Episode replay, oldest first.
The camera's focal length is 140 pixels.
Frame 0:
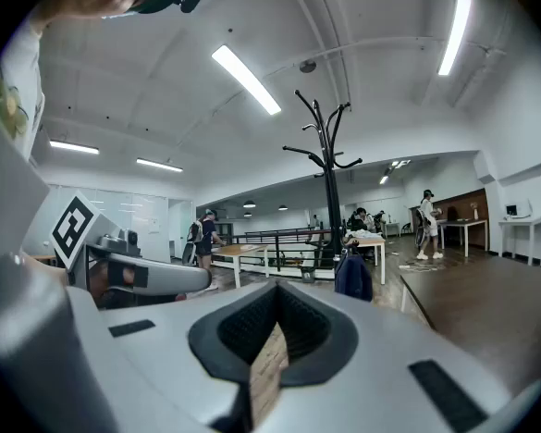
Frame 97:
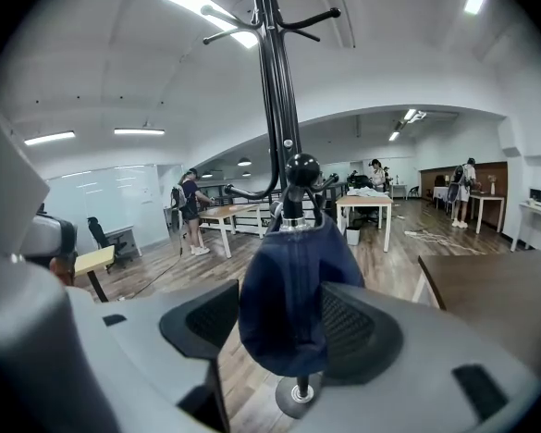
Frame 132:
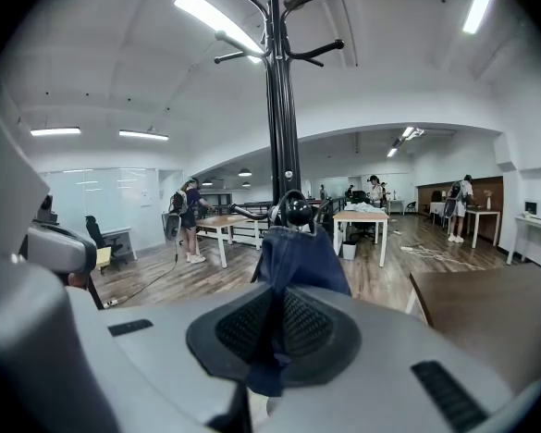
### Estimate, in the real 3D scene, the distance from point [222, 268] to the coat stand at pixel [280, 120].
Close to 2.42 m.

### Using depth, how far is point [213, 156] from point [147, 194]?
About 2.40 m.

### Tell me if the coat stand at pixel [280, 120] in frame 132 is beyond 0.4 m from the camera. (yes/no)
No.

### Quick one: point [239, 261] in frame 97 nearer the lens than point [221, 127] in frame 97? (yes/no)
Yes.

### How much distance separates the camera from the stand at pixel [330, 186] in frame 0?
That's 0.53 m.

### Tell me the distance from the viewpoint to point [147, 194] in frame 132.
The depth is 3.45 m.

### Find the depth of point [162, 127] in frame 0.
The depth is 2.37 m.

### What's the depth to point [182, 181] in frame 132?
Looks like 4.29 m.

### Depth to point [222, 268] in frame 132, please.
2.23 m.

